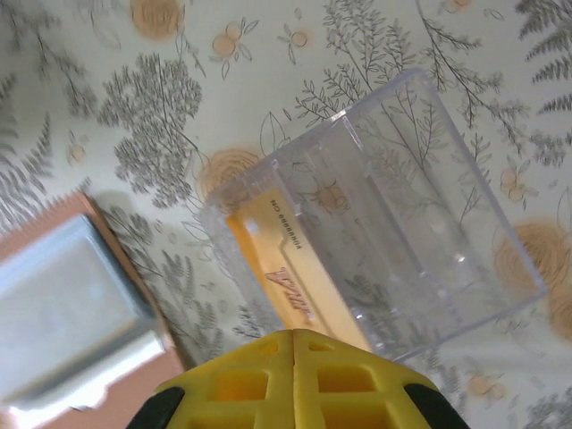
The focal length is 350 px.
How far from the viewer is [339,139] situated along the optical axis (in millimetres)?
196

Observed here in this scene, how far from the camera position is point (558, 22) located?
0.194m

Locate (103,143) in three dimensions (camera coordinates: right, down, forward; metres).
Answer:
(-0.105, -0.040, 0.196)

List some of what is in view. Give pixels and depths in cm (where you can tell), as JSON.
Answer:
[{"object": "clear plastic box", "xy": [403, 224]}, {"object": "credit cards", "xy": [286, 276], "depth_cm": 16.7}]

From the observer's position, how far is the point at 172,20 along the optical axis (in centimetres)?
19.5

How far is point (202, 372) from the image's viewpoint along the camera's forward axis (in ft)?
0.225

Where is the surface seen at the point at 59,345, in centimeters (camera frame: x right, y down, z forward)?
(-12.2, 7.0, 18.3)

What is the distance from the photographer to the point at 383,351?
19.8 cm

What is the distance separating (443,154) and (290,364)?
16.5cm

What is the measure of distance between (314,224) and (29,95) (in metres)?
0.178

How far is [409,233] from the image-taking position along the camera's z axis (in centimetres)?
19.6

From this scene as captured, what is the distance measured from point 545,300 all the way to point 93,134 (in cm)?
27.4

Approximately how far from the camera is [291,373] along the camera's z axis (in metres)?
0.067

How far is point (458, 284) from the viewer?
19.7cm

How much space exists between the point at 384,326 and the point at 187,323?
112 millimetres
